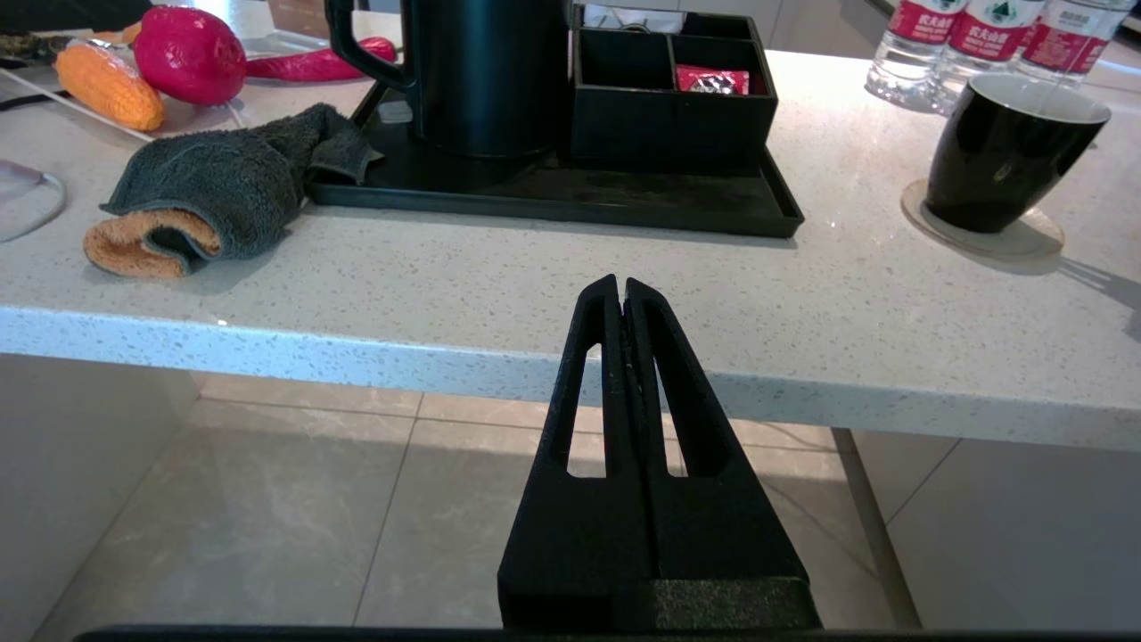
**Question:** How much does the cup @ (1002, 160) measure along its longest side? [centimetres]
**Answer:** 12.7

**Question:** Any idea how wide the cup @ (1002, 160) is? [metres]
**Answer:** 0.086

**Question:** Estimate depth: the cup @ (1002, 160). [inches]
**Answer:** 16.1

